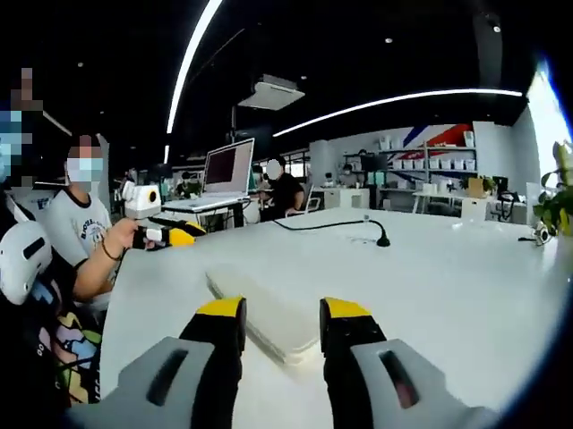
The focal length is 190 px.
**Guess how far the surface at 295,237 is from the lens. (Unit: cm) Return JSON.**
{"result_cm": 59.2}

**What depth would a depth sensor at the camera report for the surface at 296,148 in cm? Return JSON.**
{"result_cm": 614.1}

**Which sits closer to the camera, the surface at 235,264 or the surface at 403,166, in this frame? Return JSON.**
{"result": "surface at 235,264"}

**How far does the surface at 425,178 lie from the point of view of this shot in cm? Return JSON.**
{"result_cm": 365.0}

